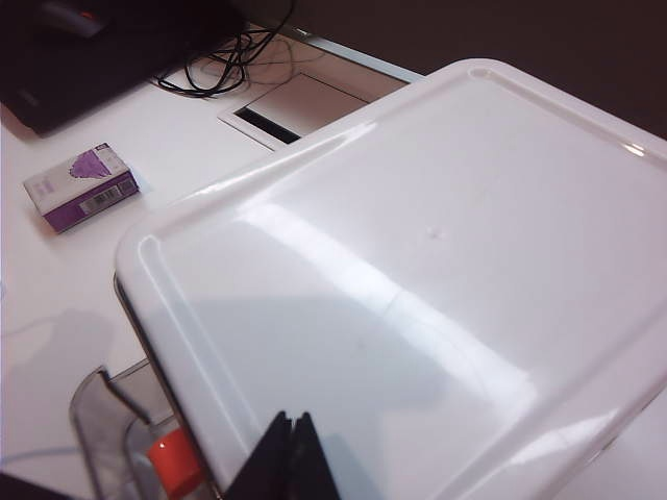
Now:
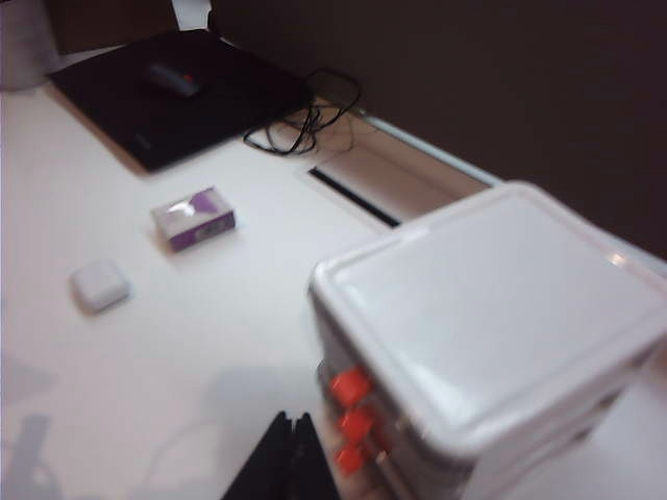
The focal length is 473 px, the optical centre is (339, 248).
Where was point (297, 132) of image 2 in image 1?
[224, 67]
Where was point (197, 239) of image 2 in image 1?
[86, 212]
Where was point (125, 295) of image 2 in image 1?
out of view
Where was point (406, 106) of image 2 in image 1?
[351, 12]
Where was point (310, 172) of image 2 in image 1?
[238, 113]
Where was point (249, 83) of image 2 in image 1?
[165, 15]
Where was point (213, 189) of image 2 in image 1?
[105, 145]
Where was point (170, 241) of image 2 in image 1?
[46, 218]
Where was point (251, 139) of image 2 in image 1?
[167, 80]
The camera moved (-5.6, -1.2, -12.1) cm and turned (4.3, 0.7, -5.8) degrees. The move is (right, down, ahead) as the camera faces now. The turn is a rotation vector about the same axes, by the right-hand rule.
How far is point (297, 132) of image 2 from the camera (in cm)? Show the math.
Match in image 1: (224, 67)
Lens distortion: small
Corrected for the turn = (224, 67) rotated by (-4.3, -0.7, 5.8) degrees = (238, 96)
Disparity in x = 238 − 297 = -59 px
Pixels from centre = 238 − 339 = -101 px
Depth = (focal length × move right − pixels from centre × move ahead) / disparity = (473 × (-5.6) − (-101) × (-12.1)) / (-59) = (-2648.8 − 1222.1) / (-59) = -3870.9 / (-59) = 65.6 cm
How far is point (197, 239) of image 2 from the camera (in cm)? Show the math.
Match in image 1: (86, 212)
Lens distortion: small
Corrected for the turn = (86, 212) rotated by (-4.3, -0.7, 5.8) degrees = (83, 222)
Disparity in x = 83 − 197 = -114 px
Pixels from centre = 83 − 339 = -256 px
Depth = (focal length × move right − pixels from centre × move ahead) / disparity = (473 × (-5.6) − (-256) × (-12.1)) / (-114) = (-2648.8 − 3097.6) / (-114) = -5746.4 / (-114) = 50.4 cm
